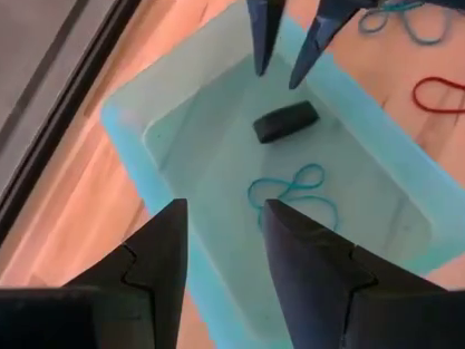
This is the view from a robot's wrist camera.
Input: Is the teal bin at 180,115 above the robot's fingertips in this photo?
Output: Yes.
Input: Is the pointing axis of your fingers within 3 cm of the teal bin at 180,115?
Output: no
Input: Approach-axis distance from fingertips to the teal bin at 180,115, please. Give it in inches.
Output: 11 in more.
